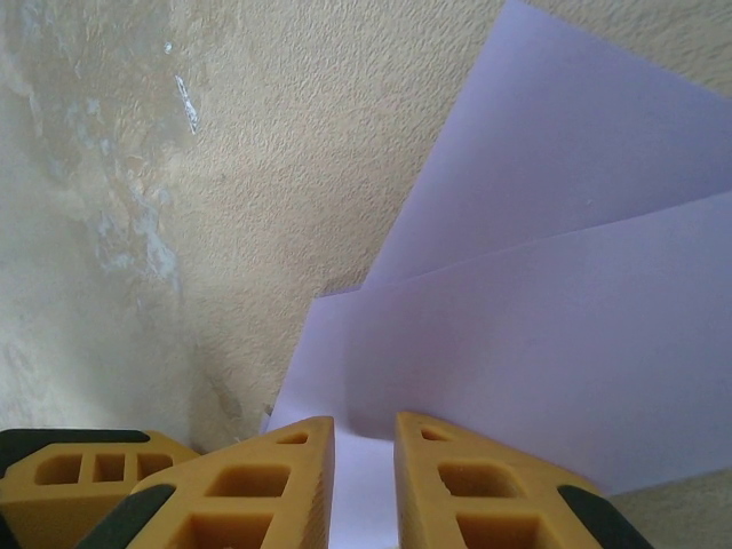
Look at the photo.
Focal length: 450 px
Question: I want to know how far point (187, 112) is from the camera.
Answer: 3.9 in

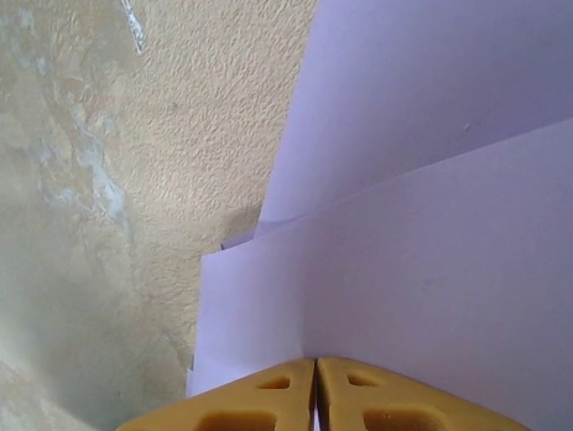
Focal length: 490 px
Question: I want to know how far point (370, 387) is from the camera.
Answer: 3.0 in

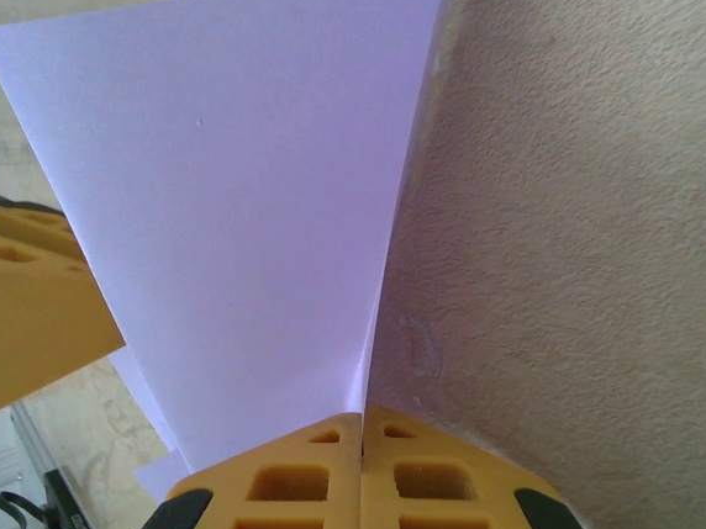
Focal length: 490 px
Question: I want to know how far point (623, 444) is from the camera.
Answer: 3.0 in

